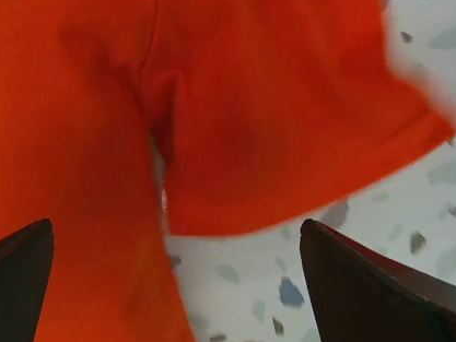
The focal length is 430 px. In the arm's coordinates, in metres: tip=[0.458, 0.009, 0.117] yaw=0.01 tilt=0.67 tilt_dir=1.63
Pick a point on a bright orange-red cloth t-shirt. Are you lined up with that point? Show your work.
Bright orange-red cloth t-shirt: pixel (9, 50)
Where the gripper would land if it went straight down: (182, 182)
Offset right in the image ≈ -0.083 m
Offset up in the image ≈ 0.066 m
Image right, in the arm's axes = (cos(yaw), sin(yaw)) = (cos(0.01), sin(0.01)) = (1.000, 0.010)
Image up, in the arm's axes = (-sin(yaw), cos(yaw)) = (-0.010, 1.000)
Move = offset right × image right + offset up × image up = -0.083 × (1.000, 0.010) + 0.066 × (-0.010, 1.000) = (-0.084, 0.065) m
New position = tip + move = (0.458, 0.009) + (-0.084, 0.065) = (0.374, 0.074) m
Distance to move = √((-0.084)² + 0.065²) = 0.106 m
Lined up (within 0.02 m)? 0.106 ≥ 0.02, so no
